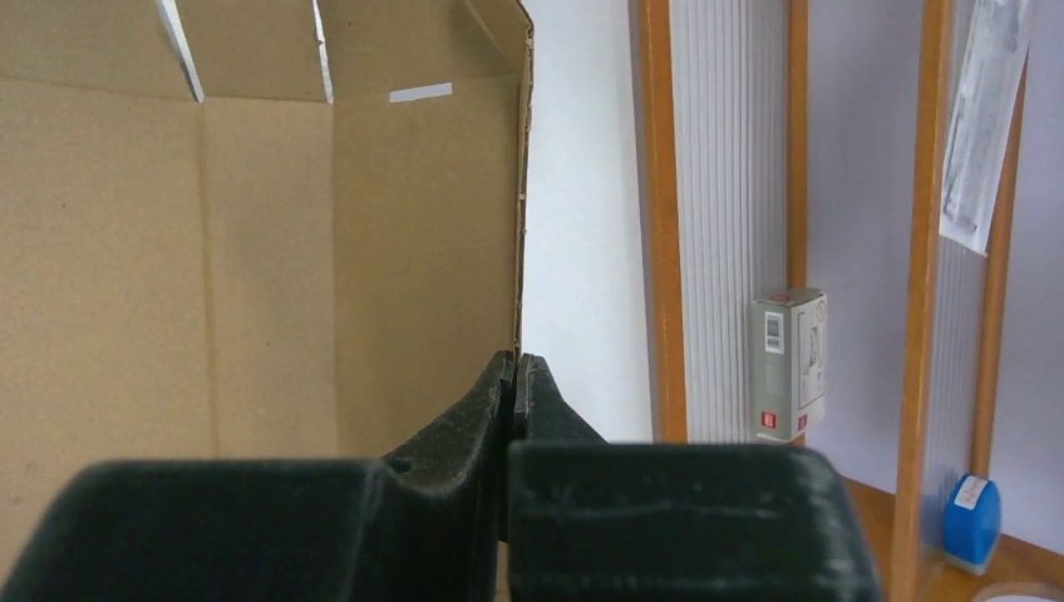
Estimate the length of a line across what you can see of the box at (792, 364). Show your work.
Real size ≈ 5.8 cm
Opposite edges: (752, 364), (824, 364)
Size in pixels = 824 - 752 = 72 px
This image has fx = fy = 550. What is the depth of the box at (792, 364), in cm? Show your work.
Distance from the camera = focal length · real size / size in pixels = 550 · 5.8 / 72 = 44.3 cm
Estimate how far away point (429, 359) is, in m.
0.209
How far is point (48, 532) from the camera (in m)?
0.031
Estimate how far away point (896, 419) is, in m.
0.454
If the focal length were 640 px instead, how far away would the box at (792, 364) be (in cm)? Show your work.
Distance from the camera = focal length · real size / size in pixels = 640 · 5.8 / 72 = 51.6 cm
